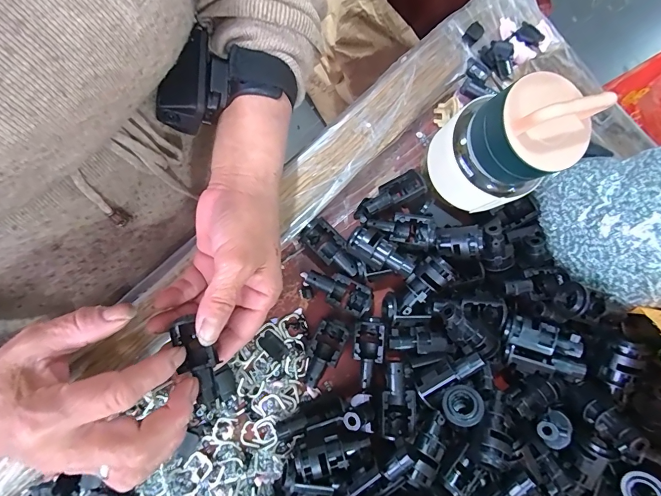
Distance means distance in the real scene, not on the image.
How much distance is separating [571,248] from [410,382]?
160mm

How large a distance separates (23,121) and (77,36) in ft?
0.144

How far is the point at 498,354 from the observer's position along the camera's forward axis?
28.3 cm

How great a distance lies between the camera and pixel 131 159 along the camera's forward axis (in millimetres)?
241

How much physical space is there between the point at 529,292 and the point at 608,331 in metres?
0.068

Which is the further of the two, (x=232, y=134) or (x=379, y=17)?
(x=379, y=17)

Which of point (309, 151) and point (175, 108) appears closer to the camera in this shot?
point (175, 108)

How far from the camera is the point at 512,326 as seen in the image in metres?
0.277

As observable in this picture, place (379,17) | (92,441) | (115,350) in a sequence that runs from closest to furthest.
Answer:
(92,441), (115,350), (379,17)

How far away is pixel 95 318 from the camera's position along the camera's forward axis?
20.0 centimetres

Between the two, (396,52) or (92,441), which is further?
(396,52)

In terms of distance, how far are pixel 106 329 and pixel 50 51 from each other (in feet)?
0.445

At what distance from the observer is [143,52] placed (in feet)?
0.609

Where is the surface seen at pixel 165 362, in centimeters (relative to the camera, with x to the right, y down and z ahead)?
(-9.1, 6.3, 20.3)

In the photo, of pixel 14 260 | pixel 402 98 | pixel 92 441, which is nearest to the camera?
pixel 92 441

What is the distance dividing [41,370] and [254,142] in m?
0.173

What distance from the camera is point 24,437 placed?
171mm

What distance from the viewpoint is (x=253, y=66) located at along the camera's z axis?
23.9 cm

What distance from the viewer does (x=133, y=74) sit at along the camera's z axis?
0.616 feet

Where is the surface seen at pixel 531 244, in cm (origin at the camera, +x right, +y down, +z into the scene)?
(15.7, -0.3, 28.8)

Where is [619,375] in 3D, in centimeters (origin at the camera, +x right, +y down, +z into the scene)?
(20.8, 9.2, 26.6)

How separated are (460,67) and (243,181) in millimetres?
226

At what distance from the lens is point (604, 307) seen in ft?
0.879
